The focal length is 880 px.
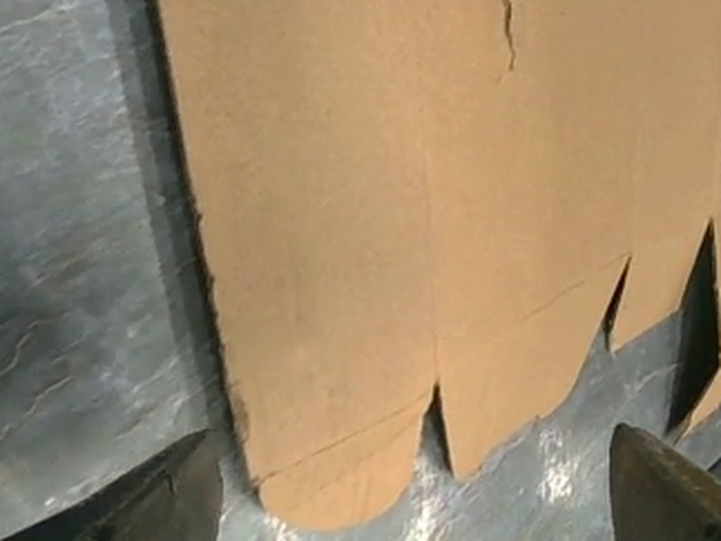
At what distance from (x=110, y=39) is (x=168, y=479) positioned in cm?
7.0

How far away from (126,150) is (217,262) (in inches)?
1.07

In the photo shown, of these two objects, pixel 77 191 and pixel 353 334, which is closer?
pixel 77 191

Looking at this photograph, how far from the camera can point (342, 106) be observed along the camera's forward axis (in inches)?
7.00

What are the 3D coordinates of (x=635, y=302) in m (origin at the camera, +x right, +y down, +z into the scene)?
(0.090, 0.011, 0.280)

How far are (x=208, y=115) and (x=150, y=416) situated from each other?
56mm

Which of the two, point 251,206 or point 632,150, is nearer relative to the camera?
point 251,206

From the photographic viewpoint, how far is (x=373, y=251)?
193mm

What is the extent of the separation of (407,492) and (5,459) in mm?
110

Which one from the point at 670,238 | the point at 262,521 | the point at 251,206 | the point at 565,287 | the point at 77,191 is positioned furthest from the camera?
the point at 670,238

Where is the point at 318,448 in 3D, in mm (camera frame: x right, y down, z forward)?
(-9, 40, 196)

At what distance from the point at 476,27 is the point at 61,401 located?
119mm

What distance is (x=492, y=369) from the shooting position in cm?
23.3

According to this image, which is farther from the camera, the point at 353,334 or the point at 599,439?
the point at 599,439

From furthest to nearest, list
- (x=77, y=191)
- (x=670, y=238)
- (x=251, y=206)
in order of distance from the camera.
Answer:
1. (x=670, y=238)
2. (x=251, y=206)
3. (x=77, y=191)

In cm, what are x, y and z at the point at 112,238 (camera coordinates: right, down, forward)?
(-4.1, -0.5, 15.1)

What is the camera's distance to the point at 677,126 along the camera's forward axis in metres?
0.27

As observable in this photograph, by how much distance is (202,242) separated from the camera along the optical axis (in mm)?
162

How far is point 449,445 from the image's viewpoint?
22.8 cm

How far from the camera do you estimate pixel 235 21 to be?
6.15 inches

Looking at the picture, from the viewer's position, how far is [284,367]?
18.3 cm

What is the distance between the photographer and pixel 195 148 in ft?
0.51

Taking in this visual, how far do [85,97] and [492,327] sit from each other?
0.12m
